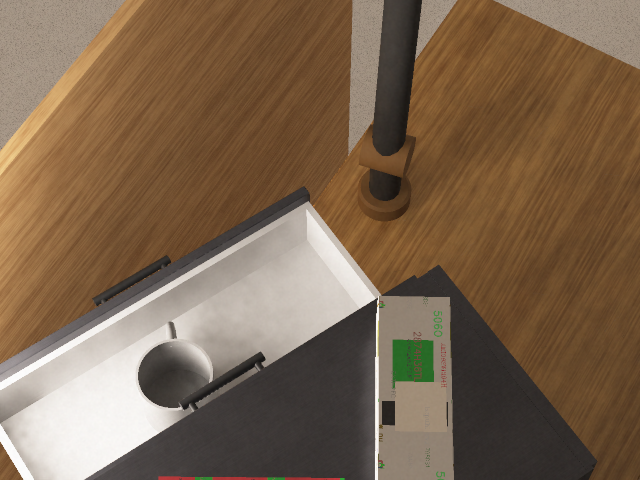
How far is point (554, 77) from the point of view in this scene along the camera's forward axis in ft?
7.265

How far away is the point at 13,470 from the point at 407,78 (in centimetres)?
84.3

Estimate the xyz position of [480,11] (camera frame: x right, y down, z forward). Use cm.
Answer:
(24.9, -35.4, 227.3)

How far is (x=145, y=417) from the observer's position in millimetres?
1695

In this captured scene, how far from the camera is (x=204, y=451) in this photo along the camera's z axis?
1437mm

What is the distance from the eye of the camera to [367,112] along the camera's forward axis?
313.3cm

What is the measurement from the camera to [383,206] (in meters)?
2.069

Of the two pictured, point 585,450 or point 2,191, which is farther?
point 2,191

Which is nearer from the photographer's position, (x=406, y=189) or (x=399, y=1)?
(x=399, y=1)

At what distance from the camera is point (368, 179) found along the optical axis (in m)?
2.090

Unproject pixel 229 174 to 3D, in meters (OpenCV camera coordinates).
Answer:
(-0.147, -0.106, 2.380)

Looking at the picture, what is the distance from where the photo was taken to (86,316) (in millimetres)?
1651

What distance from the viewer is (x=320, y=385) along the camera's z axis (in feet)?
4.822

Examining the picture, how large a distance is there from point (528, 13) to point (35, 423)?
189.3cm

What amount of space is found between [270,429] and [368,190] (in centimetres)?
69.4

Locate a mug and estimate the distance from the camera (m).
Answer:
(171,378), 1.713 m

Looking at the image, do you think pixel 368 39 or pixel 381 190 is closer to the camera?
pixel 381 190

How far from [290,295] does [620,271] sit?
1.782ft
